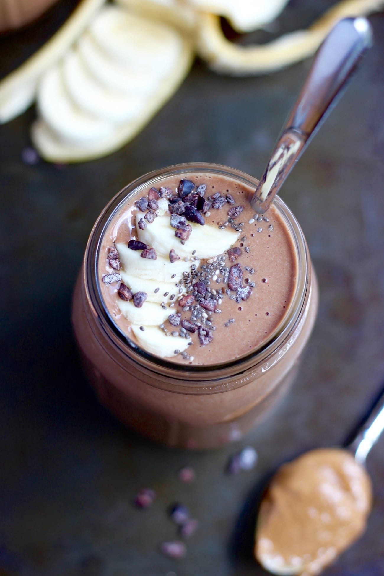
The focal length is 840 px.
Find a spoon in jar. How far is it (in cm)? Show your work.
Position in the image: (314, 102)
Endpoints: (255, 211), (361, 18)
Size in pixels = √((361 − 255)² + (211 − 18)²) = 220 px
Physical size ≈ 6.5 cm
Distance = focal length × physical size ÷ size in pixels = 840 × 6.5 ÷ 220 = 24.8 cm
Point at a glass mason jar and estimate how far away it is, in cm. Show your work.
Position in the image: (178, 385)
Endpoints: (76, 286), (277, 401)
Size in pixels = √((277 − 76)² + (401 − 286)²) = 232 px
Physical size ≈ 8.4 cm
Distance = focal length × physical size ÷ size in pixels = 840 × 8.4 ÷ 232 = 30.4 cm
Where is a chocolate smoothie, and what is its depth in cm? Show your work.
Position in the image: (194, 307)
Endpoints: (187, 447), (201, 164)
Size in pixels = √((201 − 187)² + (447 − 164)²) = 283 px
Physical size ≈ 10.0 cm
Distance = focal length × physical size ÷ size in pixels = 840 × 10.0 ÷ 283 = 29.7 cm
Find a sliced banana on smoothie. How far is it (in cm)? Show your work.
Position in the image: (192, 246)
Endpoints: (138, 233), (232, 243)
Size in pixels = √((232 − 138)² + (243 − 233)²) = 95 px
Physical size ≈ 3.3 cm
Distance = focal length × physical size ÷ size in pixels = 840 × 3.3 ÷ 95 = 29.2 cm
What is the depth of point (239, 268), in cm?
29.3
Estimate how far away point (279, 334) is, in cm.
28.8
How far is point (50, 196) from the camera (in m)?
0.40
